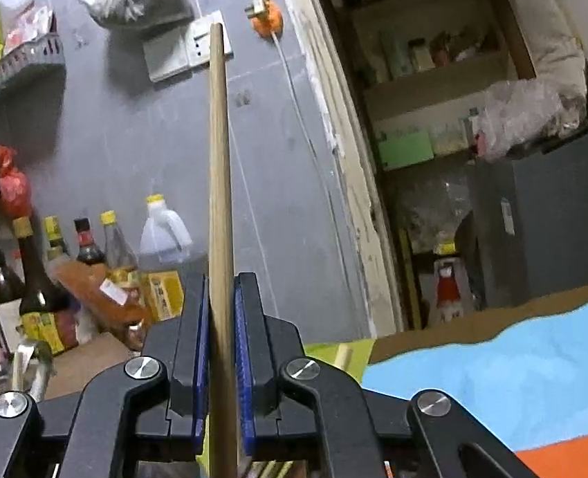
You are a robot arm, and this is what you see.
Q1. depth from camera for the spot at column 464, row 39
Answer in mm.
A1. 1724 millimetres

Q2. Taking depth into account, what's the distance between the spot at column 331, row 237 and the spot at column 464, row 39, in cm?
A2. 154.4 centimetres

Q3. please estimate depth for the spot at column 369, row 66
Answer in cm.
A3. 183.5 centimetres

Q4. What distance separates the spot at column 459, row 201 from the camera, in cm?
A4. 180.8 centimetres

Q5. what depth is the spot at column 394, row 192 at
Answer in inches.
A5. 74.5 inches

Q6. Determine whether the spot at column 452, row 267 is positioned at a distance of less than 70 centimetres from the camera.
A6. no

